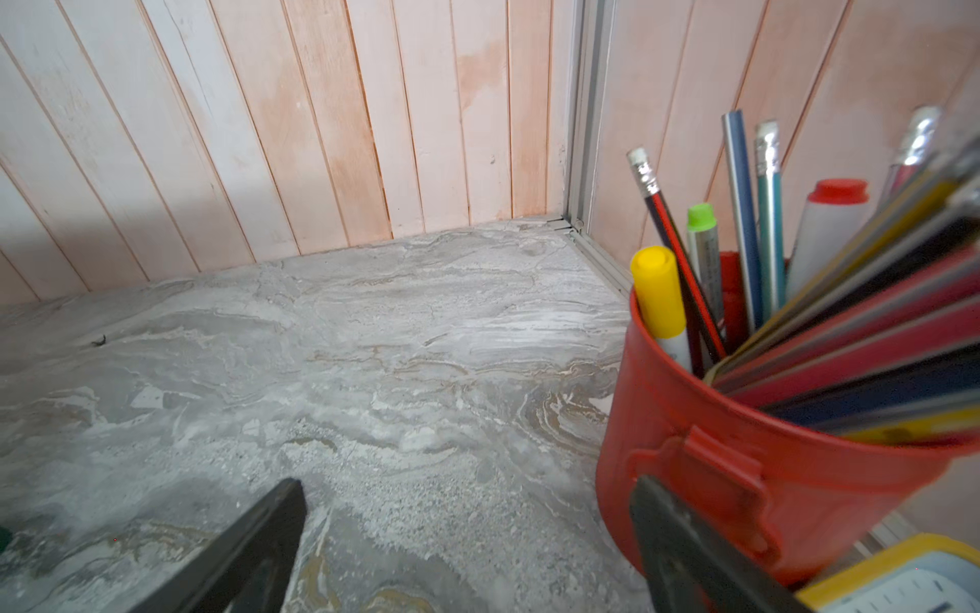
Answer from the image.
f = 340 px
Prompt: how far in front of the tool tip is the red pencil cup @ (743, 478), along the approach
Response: 0.5 centimetres

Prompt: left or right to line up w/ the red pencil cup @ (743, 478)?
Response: right

